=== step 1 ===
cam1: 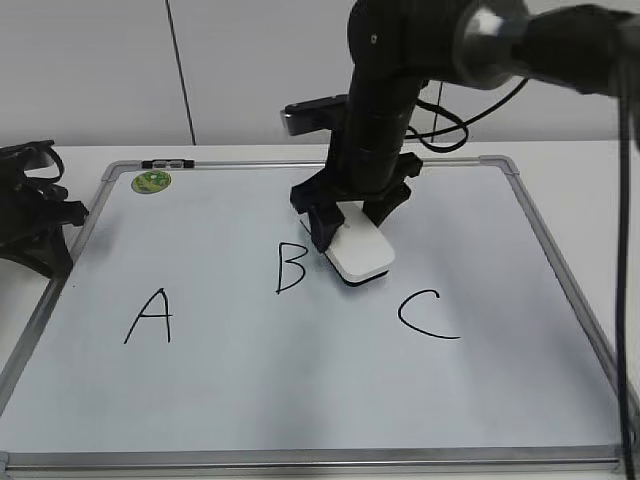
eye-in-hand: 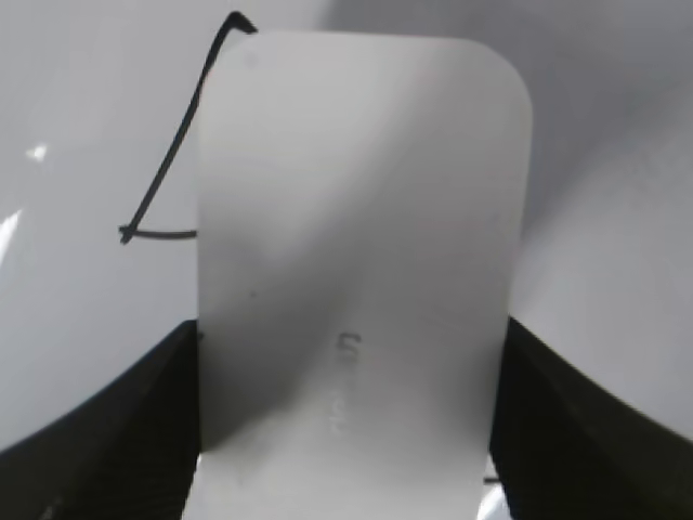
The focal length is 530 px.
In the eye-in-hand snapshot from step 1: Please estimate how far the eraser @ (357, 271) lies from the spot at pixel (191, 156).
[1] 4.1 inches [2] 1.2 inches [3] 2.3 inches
[1]
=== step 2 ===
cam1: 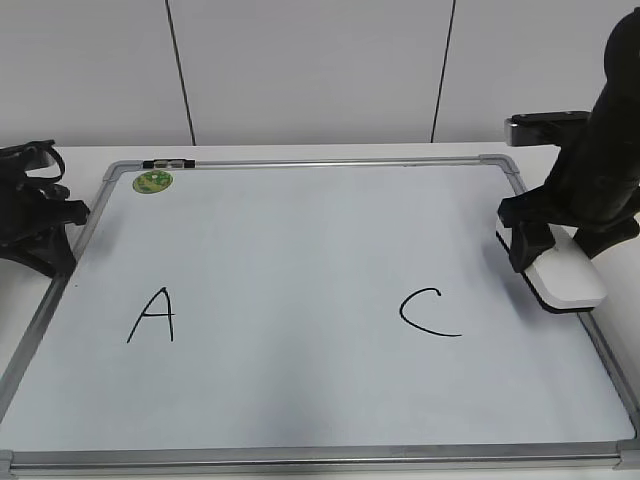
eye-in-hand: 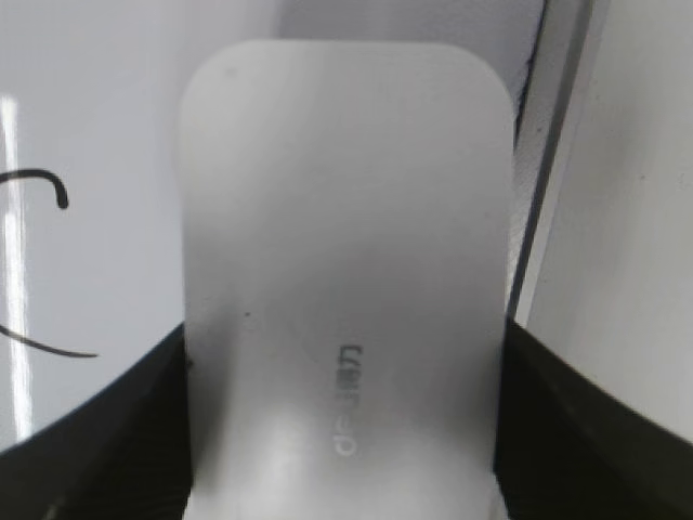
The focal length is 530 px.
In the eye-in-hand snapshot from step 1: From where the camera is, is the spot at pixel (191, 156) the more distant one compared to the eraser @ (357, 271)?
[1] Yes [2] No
[1]
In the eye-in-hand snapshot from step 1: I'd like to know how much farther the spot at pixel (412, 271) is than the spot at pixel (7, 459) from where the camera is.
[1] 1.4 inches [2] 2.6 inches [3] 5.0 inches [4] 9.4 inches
[1]
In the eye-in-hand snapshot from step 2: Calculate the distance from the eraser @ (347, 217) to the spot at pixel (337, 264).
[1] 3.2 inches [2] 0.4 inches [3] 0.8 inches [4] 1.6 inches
[2]
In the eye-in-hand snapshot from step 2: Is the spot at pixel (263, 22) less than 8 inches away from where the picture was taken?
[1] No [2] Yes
[2]
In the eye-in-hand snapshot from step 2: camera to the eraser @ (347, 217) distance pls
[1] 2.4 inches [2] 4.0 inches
[2]
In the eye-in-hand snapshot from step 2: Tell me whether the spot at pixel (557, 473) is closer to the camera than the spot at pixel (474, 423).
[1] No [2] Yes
[2]
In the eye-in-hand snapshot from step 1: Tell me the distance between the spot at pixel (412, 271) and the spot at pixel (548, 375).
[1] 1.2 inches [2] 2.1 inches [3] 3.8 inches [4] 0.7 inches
[1]
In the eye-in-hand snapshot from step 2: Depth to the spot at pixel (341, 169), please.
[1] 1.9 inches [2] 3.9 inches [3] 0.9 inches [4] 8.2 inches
[2]
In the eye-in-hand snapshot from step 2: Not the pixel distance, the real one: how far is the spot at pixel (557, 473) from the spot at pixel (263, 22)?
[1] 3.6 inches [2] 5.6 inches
[2]
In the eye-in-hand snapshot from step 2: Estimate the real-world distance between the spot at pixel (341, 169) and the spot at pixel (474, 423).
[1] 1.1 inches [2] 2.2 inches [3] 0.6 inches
[2]
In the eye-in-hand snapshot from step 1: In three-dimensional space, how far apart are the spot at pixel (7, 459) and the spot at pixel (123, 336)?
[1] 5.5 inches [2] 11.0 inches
[1]
